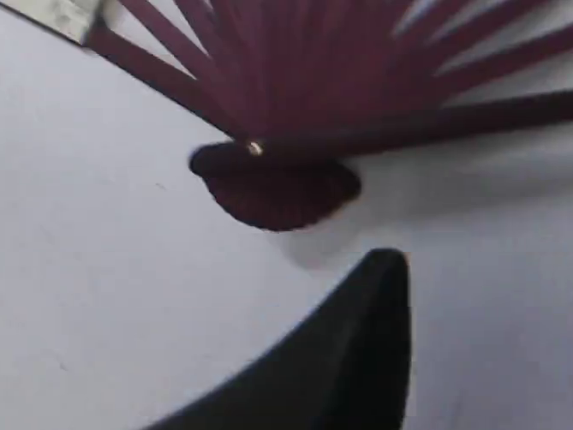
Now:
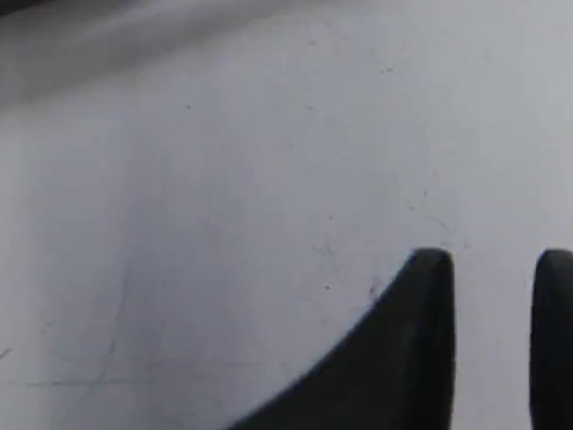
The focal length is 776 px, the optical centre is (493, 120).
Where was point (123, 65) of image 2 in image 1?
[497, 205]
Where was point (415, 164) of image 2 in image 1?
out of view
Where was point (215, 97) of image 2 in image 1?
out of view
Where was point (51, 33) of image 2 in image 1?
[439, 163]
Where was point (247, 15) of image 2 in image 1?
out of view
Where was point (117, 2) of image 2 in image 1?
[503, 144]
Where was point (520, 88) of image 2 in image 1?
out of view
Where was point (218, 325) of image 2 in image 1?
out of view
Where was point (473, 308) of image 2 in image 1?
out of view
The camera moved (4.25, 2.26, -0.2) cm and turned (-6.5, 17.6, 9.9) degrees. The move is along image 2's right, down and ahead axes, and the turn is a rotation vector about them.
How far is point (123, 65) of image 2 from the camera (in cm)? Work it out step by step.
Match in image 1: (497, 205)
Lens distortion: small
With the camera's turn undone = (497, 205) rotated by (6.5, -17.6, -9.9) degrees = (261, 137)
Shift in x = 261 - 123 = 138 px
Pixels from centre = 261 - 493 = -232 px
Depth = (focal length × move right - pixels from centre × move ahead) / shift = (776 × 4.25 - (-232) × (-0.2)) / 138 = (3298 - 46.4) / 138 = 3251.6 / 138 = 23.6 cm
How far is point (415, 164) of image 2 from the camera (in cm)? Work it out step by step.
Match in image 1: out of view, so can't triangulate
Estimated depth ≈ 24.0 cm
